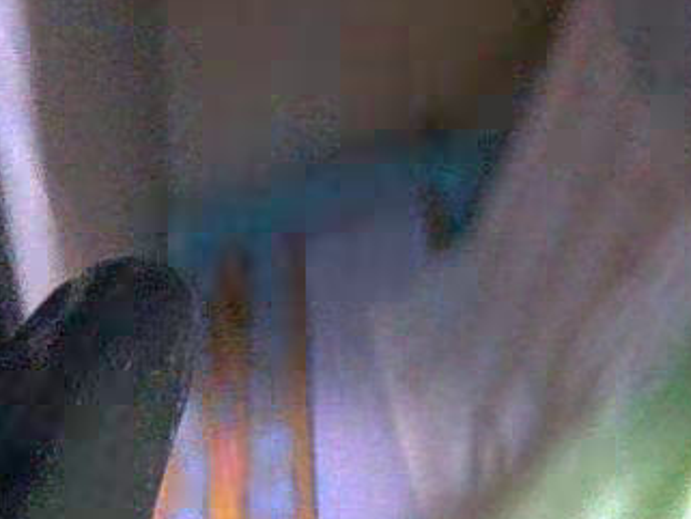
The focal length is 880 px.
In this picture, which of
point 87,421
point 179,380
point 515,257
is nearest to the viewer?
point 87,421

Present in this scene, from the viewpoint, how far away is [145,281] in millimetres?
94

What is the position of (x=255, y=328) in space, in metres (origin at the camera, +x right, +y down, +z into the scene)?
(-0.057, 0.044, 0.564)

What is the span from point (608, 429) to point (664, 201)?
0.09 m

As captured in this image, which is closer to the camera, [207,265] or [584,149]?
[584,149]

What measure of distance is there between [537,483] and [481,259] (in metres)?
0.18

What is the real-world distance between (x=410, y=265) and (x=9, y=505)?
0.49 m

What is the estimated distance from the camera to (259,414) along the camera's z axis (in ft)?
1.71

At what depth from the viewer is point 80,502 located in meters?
0.07

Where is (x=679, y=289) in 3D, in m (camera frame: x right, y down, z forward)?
(0.125, 0.011, 0.320)

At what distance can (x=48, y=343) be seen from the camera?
0.08 m

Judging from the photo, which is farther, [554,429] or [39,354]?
[554,429]

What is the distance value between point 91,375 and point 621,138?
330 mm

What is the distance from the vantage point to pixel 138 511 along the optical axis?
88 millimetres

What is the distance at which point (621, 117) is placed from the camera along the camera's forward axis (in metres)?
0.37

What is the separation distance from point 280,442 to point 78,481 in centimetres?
44.2

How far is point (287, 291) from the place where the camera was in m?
0.57

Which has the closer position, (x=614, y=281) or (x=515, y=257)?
(x=614, y=281)

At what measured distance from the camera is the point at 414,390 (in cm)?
49.2

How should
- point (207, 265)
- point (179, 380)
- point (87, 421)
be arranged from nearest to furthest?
point (87, 421) → point (179, 380) → point (207, 265)

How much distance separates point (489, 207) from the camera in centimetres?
49.3

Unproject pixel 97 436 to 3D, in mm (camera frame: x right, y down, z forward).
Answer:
(-21, 15, 75)

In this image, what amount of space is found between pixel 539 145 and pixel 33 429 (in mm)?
403
